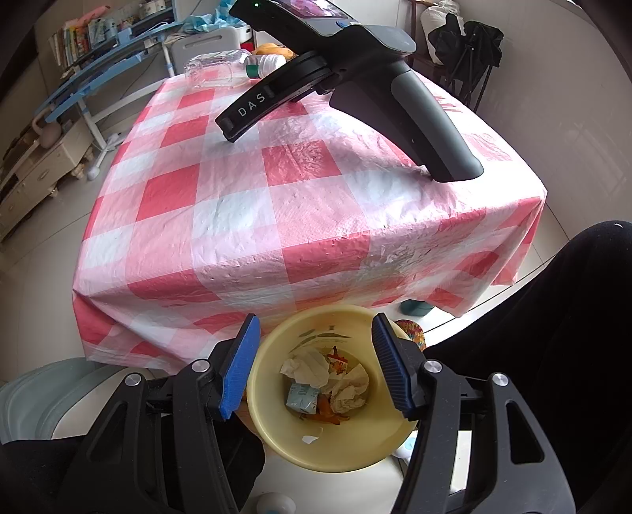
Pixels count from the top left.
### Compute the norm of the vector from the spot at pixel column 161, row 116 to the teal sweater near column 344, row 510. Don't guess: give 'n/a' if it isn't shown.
n/a

### How far does the camera sit from the spot at pixel column 281, row 262?
I'd say 151 mm.

### Tell me the distance from the viewpoint to the yellow trash bin. Don't guess: give 'n/a' if it isn't shown.
That's 261 mm.

